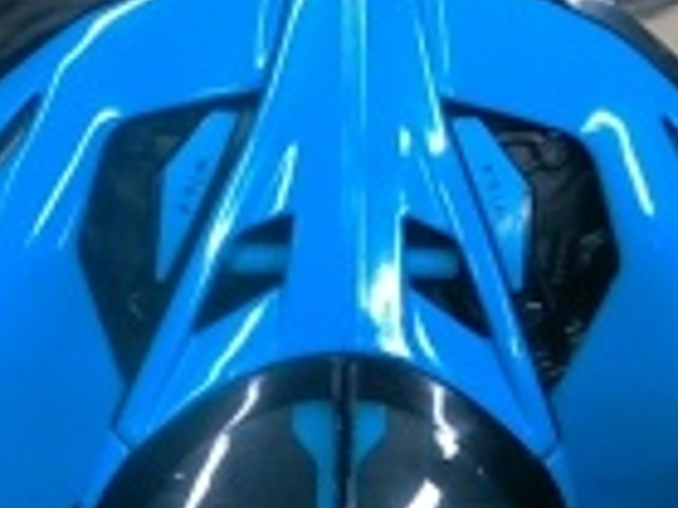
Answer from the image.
the surface at (480, 202) camera distance - 7.1 centimeters
the car seen at (339, 402) to the surface at (36, 217) straight line - 2.3 centimeters
distance camera to the car seen at (339, 402) - 6.8 centimeters
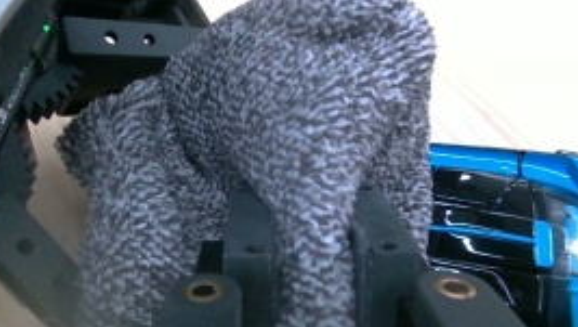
the bunched grey knitted cloth seen at (286, 113) camera distance - 8.1 centimeters
the blue toy car seen at (559, 254) to the bunched grey knitted cloth seen at (286, 113) straight line - 7.8 centimeters
distance camera to the blue toy car seen at (559, 254) - 11.4 centimeters
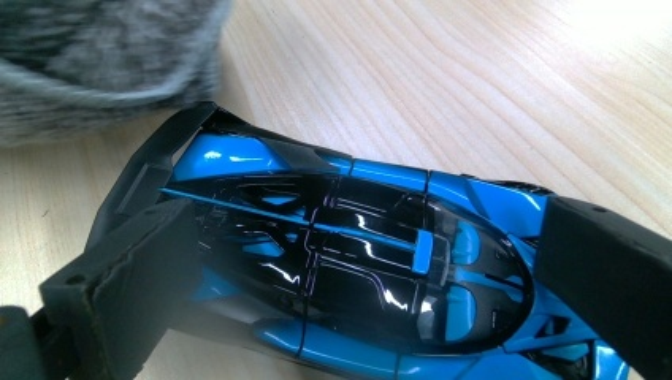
the surface at (173, 76) camera distance - 11.4 centimeters
the surface at (427, 78) to the blue toy car seen at (357, 277) straight line - 11.4 centimeters
distance camera to the surface at (427, 78) - 16.2 centimeters
